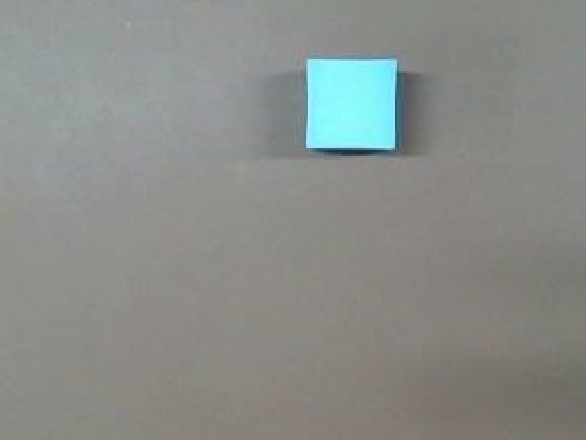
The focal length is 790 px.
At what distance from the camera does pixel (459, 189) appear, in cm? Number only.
59.9
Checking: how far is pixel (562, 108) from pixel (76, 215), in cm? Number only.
38.1
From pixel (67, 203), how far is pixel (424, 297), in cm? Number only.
28.9
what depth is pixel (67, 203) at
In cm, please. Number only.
62.2
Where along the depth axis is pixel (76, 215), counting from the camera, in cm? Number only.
62.3
